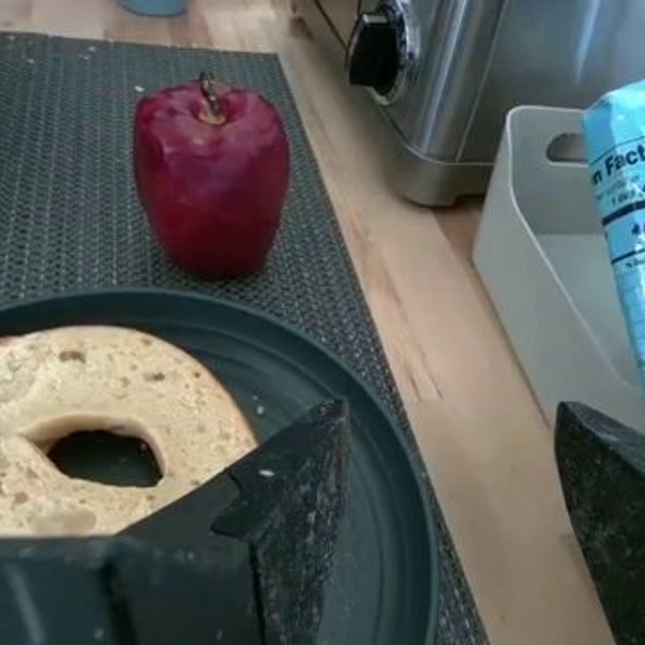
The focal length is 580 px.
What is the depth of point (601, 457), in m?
0.087
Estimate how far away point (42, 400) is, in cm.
18.3
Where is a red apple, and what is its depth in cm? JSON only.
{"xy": [208, 144], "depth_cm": 21.8}
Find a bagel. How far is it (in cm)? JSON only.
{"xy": [38, 386], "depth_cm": 18.6}
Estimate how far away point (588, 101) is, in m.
0.327
